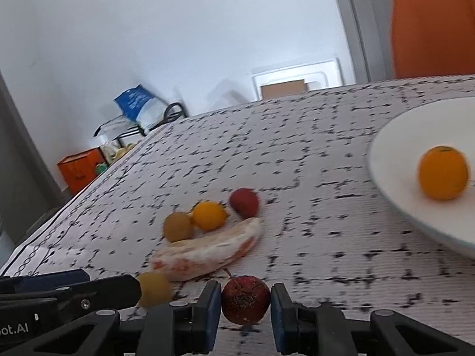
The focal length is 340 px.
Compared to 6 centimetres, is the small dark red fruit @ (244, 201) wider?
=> No.
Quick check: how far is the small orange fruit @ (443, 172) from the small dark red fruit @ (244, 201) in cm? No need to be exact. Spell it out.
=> Fifteen centimetres.
